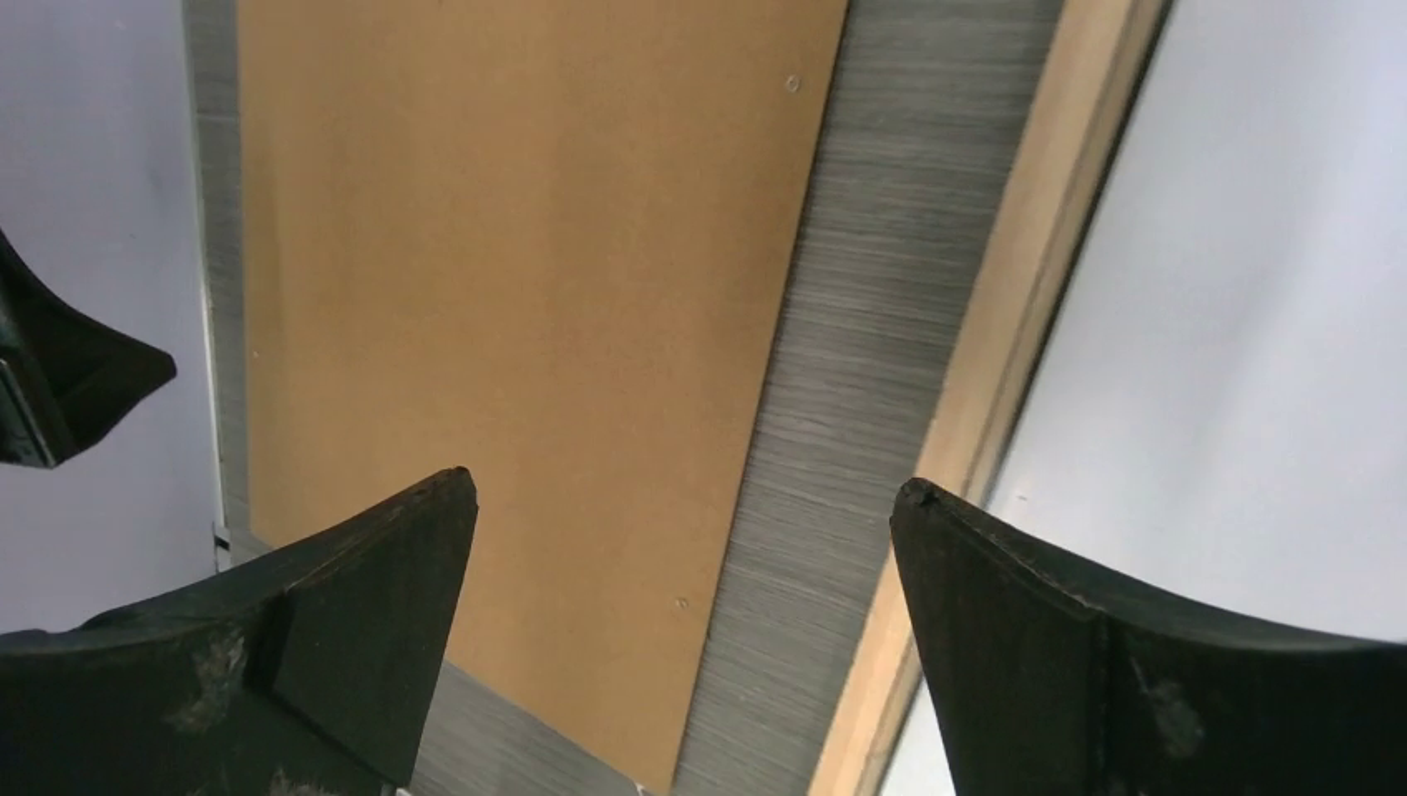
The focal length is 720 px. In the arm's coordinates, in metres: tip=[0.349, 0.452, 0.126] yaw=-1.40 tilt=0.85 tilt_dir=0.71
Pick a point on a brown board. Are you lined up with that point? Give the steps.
Brown board: at (530, 158)
Spot straight below the gripper: (842, 416)
Error right in the picture ≈ -0.126 m
Error up in the picture ≈ 0.092 m
Picture right, in the arm's axes = (cos(yaw), sin(yaw)) = (cos(-1.40), sin(-1.40)) = (0.170, -0.985)
Picture up, in the arm's axes = (-sin(yaw), cos(yaw)) = (0.985, 0.170)
Move = error right * picture right + error up * picture up = -0.126 * (0.170, -0.985) + 0.092 * (0.985, 0.170) = (0.069, 0.140) m
Goal = tip + move = (0.349, 0.452) + (0.069, 0.140) = (0.418, 0.592) m
Distance to move = sqrt(0.069^2 + 0.140^2) = 0.156 m
Lined up (within 0.02 m)? 0.156 >= 0.02, so no
